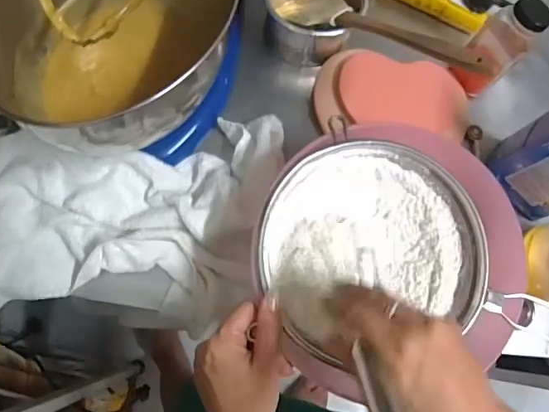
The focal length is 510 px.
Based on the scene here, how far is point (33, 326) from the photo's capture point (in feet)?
3.711

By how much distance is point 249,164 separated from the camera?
497mm

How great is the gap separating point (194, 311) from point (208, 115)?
20.6 centimetres

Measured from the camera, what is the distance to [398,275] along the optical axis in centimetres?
44.8

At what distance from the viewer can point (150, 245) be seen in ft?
1.579

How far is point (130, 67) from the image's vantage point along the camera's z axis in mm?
471

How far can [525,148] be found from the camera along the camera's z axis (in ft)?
1.545

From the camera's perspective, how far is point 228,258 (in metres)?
0.492

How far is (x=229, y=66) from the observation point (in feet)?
1.857

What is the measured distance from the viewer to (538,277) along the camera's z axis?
50.7cm

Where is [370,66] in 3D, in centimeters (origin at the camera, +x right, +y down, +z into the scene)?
(9.9, -15.2, 52.9)

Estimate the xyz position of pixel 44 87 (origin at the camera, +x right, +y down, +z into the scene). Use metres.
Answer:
(-0.227, -0.120, 0.453)

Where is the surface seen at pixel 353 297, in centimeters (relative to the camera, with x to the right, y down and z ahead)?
(5.3, 6.1, 33.4)
